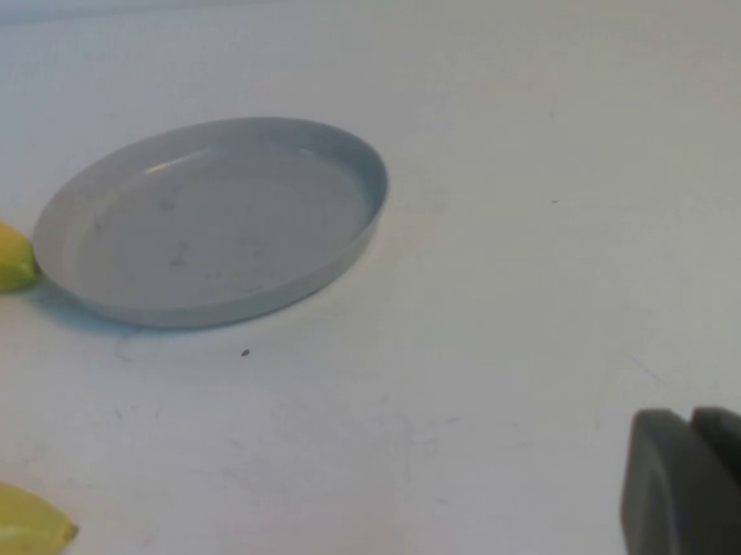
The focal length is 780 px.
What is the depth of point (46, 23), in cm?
72.3
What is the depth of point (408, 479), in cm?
29.0
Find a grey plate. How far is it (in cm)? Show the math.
Location: (214, 219)
Opposite edges: (38, 263), (387, 185)
Size in the image = √((387 − 38)² + (263 − 185)²) = 358 px
Actual size ≈ 18.4 cm
Depth = focal length × actual size / size in the image = 780 × 18.4 / 358 = 40.1 cm
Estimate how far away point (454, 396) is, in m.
0.321
